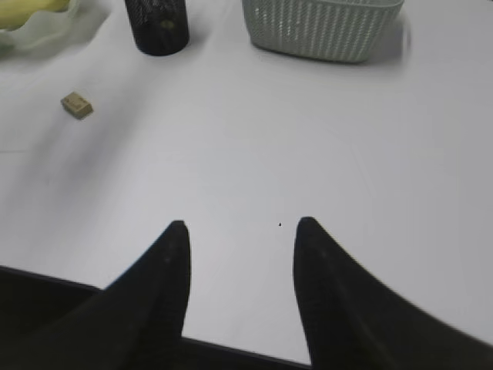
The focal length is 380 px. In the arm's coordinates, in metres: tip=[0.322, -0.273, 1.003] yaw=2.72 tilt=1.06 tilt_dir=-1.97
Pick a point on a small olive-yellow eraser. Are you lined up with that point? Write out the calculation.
Small olive-yellow eraser: pixel (74, 103)
Going straight down, the gripper lands at: (254, 367)
Offset right in the image: about -0.192 m
Offset up in the image: about 0.268 m
Image right, in the arm's axes = (cos(yaw), sin(yaw)) = (cos(2.72), sin(2.72)) = (-0.912, 0.409)
Image up, in the arm's axes = (-sin(yaw), cos(yaw)) = (-0.409, -0.912)
Move = offset right * image right + offset up * image up = -0.192 * (-0.912, 0.409) + 0.268 * (-0.409, -0.912) = (0.065, -0.323) m
Goal = tip + move = (0.322, -0.273) + (0.065, -0.323) = (0.387, -0.596) m
Distance to move = sqrt(0.065^2 + (-0.323)^2) = 0.329 m
Lined up (within 0.02 m)? 0.329 >= 0.02, so no
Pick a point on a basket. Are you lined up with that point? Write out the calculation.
Basket: pixel (327, 30)
Going straight down, the gripper lands at: (254, 367)
Offset right in the image: about 0.099 m
Offset up in the image: about 0.344 m
Image right, in the arm's axes = (cos(yaw), sin(yaw)) = (cos(2.72), sin(2.72)) = (-0.912, 0.409)
Image up, in the arm's axes = (-sin(yaw), cos(yaw)) = (-0.409, -0.912)
Move = offset right * image right + offset up * image up = 0.099 * (-0.912, 0.409) + 0.344 * (-0.409, -0.912) = (-0.231, -0.273) m
Goal = tip + move = (0.322, -0.273) + (-0.231, -0.273) = (0.091, -0.546) m
Distance to move = sqrt((-0.231)^2 + (-0.273)^2) = 0.358 m
Lined up (within 0.02 m)? 0.358 >= 0.02, so no
